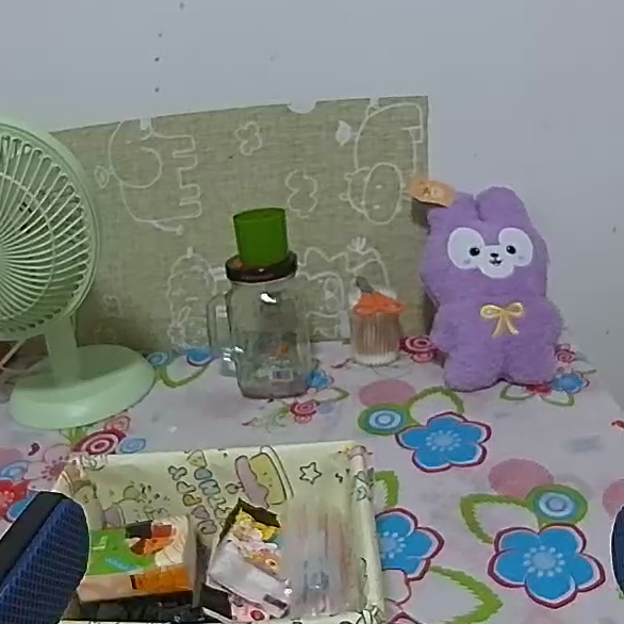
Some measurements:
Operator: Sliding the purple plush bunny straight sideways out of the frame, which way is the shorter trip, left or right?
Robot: right
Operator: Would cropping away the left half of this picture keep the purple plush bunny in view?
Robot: yes
